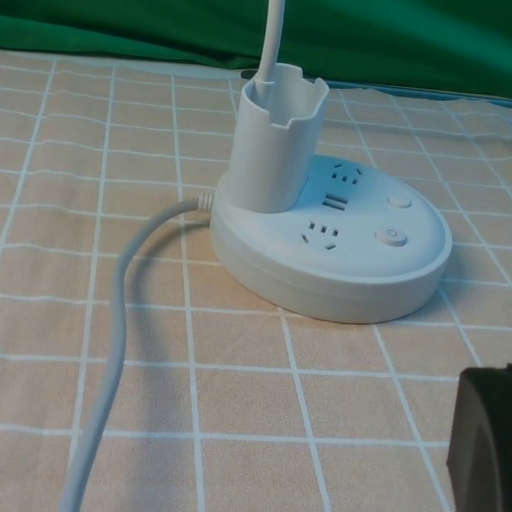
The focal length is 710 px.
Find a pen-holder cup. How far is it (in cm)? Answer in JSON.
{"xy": [274, 137], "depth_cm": 34.2}
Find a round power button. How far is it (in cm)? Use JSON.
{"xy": [390, 237], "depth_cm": 36.5}
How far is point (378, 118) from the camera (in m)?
0.584
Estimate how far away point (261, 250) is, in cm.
35.0
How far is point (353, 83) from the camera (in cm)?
62.8
